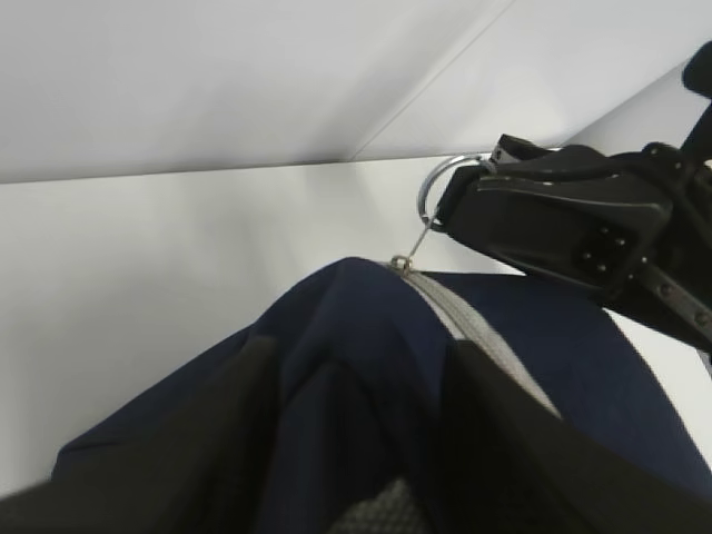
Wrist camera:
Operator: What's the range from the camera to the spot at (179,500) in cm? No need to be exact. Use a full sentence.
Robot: The range from the camera to the spot at (179,500) is 6 centimeters.
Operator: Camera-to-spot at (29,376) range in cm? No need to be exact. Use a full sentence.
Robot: The range from the camera to the spot at (29,376) is 28 centimeters.
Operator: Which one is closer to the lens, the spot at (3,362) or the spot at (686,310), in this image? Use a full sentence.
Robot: Of the spot at (3,362) and the spot at (686,310), the camera is closer to the spot at (686,310).
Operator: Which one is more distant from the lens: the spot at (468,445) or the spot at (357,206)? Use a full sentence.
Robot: Of the spot at (468,445) and the spot at (357,206), the one farther from the camera is the spot at (357,206).
